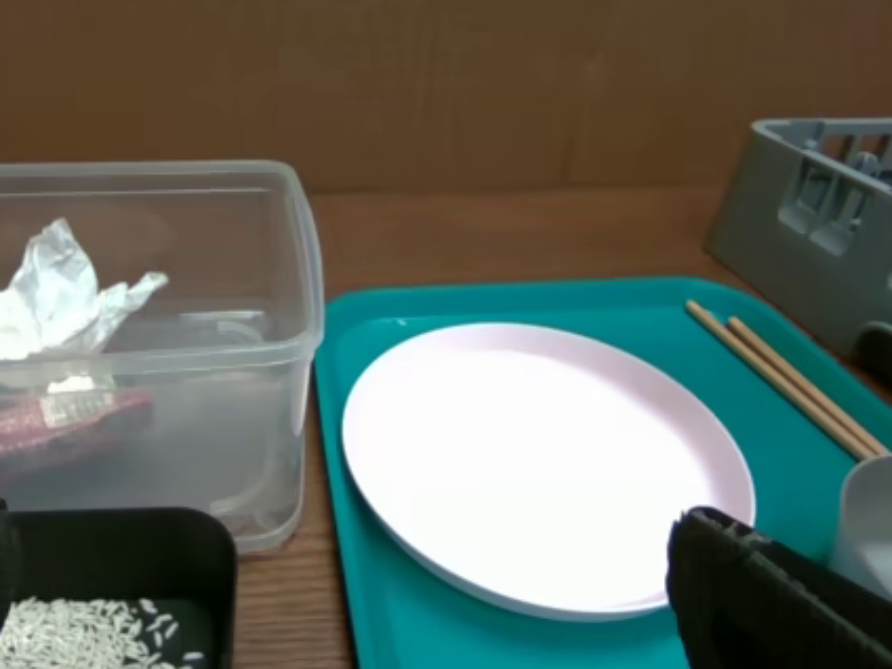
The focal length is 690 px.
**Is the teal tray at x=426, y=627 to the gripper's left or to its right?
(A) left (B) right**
(B) right

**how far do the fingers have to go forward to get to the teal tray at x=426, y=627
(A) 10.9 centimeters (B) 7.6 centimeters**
(A) 10.9 centimeters

